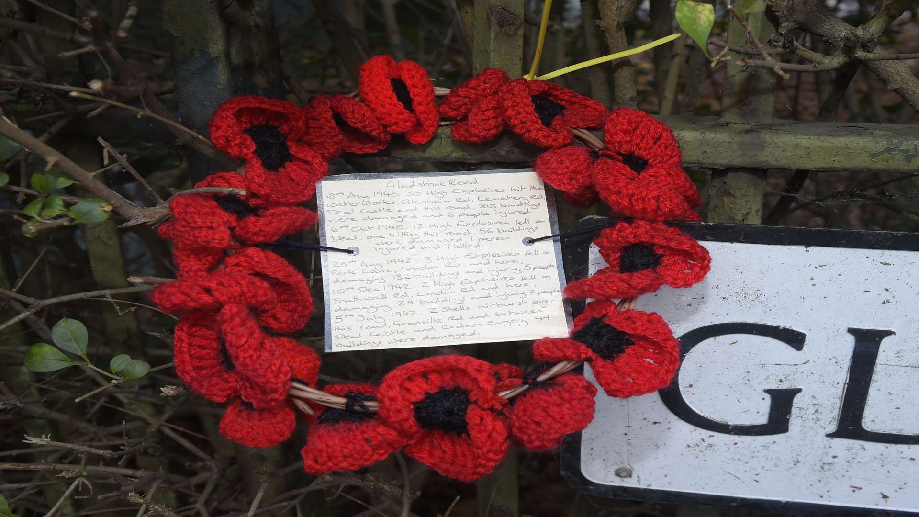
Q: Please report the distance between the lens and the crocheted poppy wreath at (436, 387).
A: It's roughly 58.0 cm from the lens.
Q: Work out how far the handwritten note card at (439, 260) is from the camera's viewpoint.
A: It's about 63.6 cm away.
Q: Guess how far the spot at (218, 370) is from the lens.
A: Its depth is about 58.8 cm.
Q: How far does the spot at (899, 376) lie from the point of view of this shot?
A: Somewhere near 65.8 cm.
Q: Not the pixel distance, the real one: how far is the crocheted poppy wreath at (436, 387) from the spot at (819, 400)?
A: Roughly 30.7 cm.
Q: What is the direct line distance between the spot at (264, 168) and the handwritten note card at (439, 260)?
A: They're about 14.3 cm apart.
Q: I want to know how far the spot at (218, 370) is from the spot at (899, 376).
A: About 50.7 cm.
Q: So is the spot at (819, 400) further from the camera than 150 cm, would you say? (yes/no)
A: no
